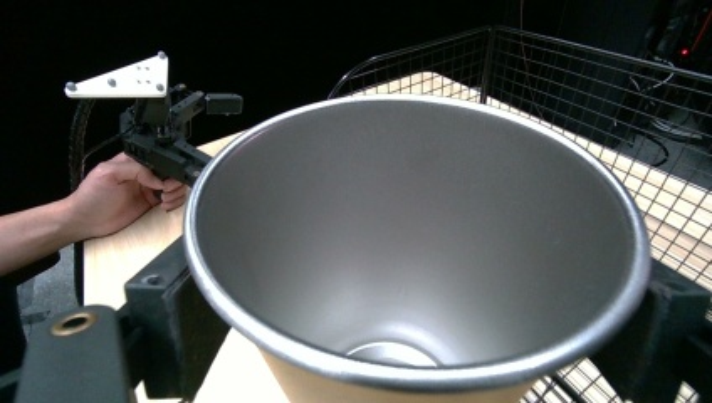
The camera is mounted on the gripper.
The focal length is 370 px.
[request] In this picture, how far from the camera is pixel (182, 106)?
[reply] Maybe 39.6 cm.
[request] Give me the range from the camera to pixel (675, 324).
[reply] Roughly 6.1 cm from the viewpoint.
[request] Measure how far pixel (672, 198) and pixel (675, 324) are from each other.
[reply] Roughly 42.4 cm.
